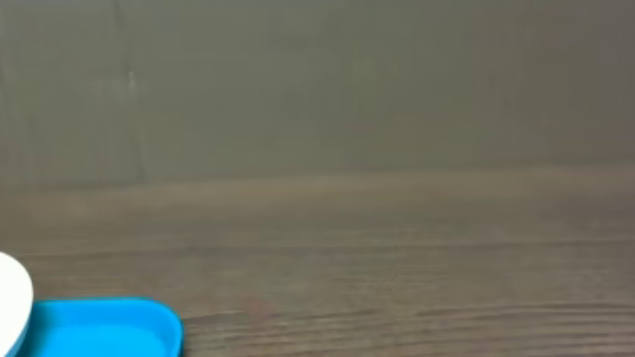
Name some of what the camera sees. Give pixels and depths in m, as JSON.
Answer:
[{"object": "turquoise tray", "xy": [117, 336], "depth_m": 0.369}]

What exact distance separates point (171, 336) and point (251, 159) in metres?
0.296

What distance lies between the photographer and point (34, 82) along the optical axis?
56.9 centimetres

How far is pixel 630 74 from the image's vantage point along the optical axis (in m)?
0.619

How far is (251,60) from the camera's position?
580mm

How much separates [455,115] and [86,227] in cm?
41.1

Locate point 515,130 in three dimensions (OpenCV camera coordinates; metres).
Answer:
(0.212, -0.051, 0.637)

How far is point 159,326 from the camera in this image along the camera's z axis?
374mm

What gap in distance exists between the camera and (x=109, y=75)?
573 mm

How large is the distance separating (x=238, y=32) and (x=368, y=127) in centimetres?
17.7

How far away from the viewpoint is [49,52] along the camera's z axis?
21.93 inches

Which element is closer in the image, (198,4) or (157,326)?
(157,326)

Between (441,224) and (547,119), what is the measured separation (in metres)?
0.204

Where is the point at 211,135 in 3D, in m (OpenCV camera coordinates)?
(-0.122, -0.049, 0.611)

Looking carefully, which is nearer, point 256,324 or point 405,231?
point 256,324

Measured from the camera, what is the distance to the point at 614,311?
1.337ft

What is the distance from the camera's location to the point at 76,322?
38.0cm

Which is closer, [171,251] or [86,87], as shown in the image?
[171,251]
